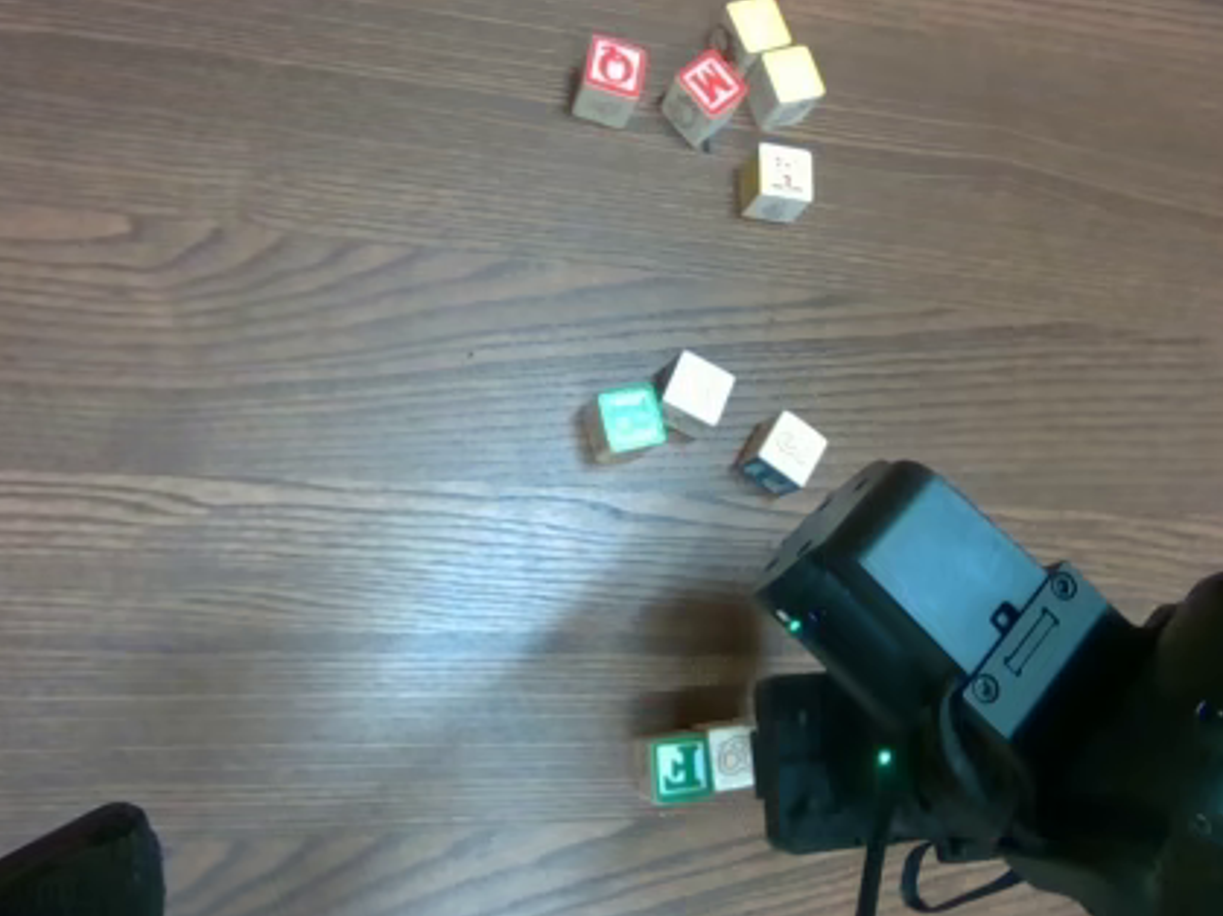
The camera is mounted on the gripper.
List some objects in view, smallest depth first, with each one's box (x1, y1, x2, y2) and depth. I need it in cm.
green letter cube: [645, 732, 715, 805], 44.5 cm
green letter cube: [587, 385, 668, 464], 46.2 cm
white cube: [657, 350, 736, 438], 47.4 cm
white cube: [572, 35, 648, 128], 48.5 cm
white cube: [663, 50, 747, 149], 50.0 cm
white cube: [738, 143, 814, 222], 50.5 cm
yellow cube: [747, 47, 826, 131], 51.6 cm

